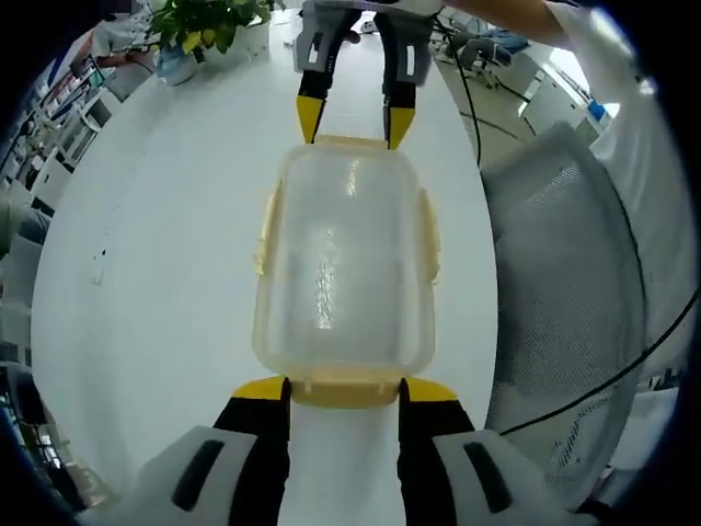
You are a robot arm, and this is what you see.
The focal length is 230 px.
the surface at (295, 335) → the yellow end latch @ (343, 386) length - 6.6 centimeters.
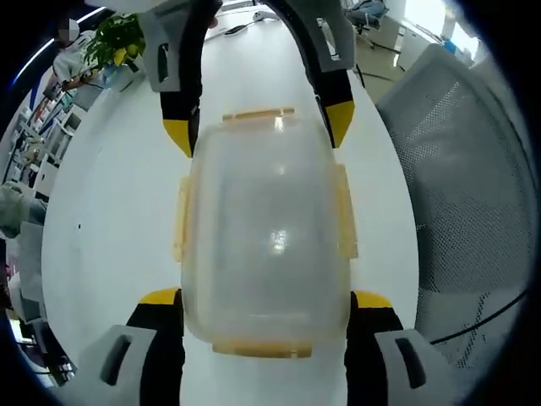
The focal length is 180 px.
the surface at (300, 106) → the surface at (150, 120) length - 28.8 centimeters.
